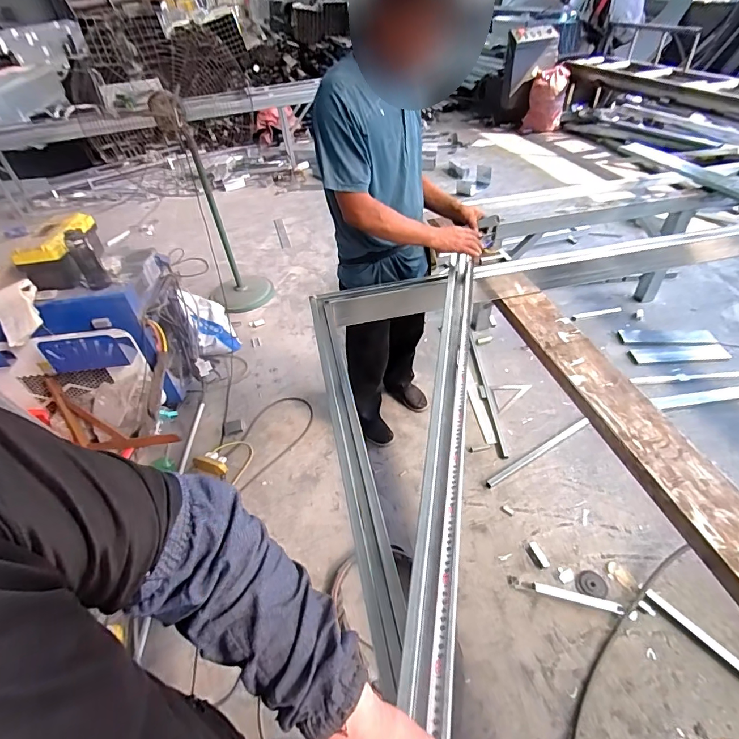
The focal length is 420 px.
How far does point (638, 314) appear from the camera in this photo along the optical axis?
2263mm

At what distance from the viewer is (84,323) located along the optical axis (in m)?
1.615

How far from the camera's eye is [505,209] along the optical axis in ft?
6.237

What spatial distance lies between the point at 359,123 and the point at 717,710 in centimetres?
181.0

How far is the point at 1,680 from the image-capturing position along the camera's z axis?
180 millimetres

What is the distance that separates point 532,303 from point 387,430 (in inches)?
31.31

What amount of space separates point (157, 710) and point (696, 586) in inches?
65.64

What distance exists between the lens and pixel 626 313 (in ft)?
7.525

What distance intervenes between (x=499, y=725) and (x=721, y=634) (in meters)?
0.730

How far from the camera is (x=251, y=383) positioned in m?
2.125

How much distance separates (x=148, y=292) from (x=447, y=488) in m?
1.563

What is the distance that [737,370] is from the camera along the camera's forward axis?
1933 mm

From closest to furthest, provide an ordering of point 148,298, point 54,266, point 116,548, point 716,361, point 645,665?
point 116,548, point 645,665, point 54,266, point 148,298, point 716,361

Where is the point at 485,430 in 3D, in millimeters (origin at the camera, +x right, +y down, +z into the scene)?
(509, 267, 1833)

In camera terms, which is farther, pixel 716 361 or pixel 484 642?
pixel 716 361

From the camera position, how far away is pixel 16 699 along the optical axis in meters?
0.182

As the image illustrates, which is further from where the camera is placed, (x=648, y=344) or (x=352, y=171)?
(x=648, y=344)

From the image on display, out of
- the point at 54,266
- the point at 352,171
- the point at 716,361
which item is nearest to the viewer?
the point at 352,171

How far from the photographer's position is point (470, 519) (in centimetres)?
154.6

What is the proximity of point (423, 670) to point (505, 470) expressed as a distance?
4.225 ft

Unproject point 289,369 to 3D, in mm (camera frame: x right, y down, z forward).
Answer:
(-418, 1, 2178)

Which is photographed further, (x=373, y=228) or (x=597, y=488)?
(x=597, y=488)

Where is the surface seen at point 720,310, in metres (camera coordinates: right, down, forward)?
(1.899, -0.321, 2.263)
